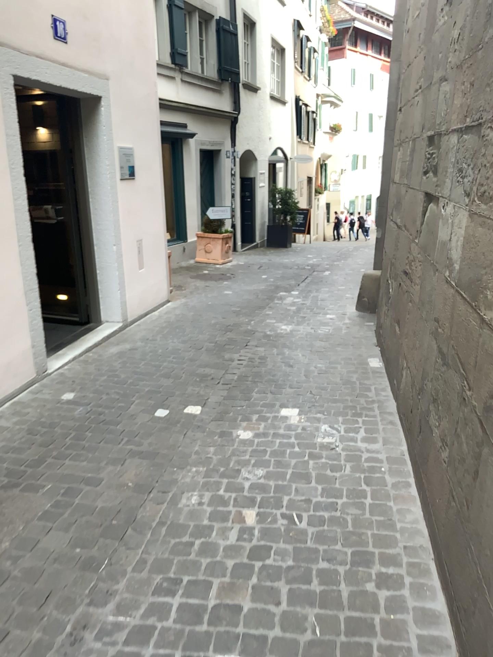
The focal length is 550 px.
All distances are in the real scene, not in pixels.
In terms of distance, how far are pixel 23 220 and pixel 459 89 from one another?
2.78m

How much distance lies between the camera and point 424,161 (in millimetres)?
3252

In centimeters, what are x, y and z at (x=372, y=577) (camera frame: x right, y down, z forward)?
(47, 95, 204)

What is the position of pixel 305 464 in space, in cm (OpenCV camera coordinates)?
(31, 75, 285)

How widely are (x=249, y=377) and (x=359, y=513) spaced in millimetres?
1873

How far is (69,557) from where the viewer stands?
2205 millimetres

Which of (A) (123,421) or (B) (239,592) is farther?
(A) (123,421)

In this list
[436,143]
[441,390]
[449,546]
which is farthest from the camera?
[436,143]

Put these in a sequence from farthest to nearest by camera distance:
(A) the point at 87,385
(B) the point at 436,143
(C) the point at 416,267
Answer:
1. (A) the point at 87,385
2. (C) the point at 416,267
3. (B) the point at 436,143

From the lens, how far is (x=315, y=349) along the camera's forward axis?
4.80m

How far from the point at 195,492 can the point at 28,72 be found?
2969 millimetres

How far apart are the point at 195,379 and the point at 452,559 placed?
2610 millimetres

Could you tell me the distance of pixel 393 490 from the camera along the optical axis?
2.57 m

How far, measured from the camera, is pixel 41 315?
15.9ft

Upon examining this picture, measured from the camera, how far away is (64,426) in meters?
3.30

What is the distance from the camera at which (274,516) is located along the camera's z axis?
2434 mm

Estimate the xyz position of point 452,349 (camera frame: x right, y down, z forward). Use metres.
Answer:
(0.81, 0.11, 2.14)

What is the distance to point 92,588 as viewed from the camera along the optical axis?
2.05 m

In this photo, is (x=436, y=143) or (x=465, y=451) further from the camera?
(x=436, y=143)

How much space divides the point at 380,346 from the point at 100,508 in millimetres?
2839

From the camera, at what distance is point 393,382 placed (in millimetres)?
3812

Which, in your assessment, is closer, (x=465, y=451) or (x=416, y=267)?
(x=465, y=451)

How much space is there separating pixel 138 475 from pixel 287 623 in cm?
122
